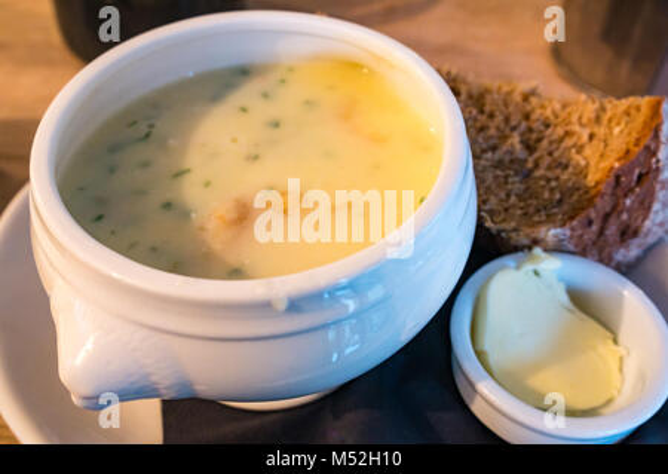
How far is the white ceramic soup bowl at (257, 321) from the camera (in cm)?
18.8
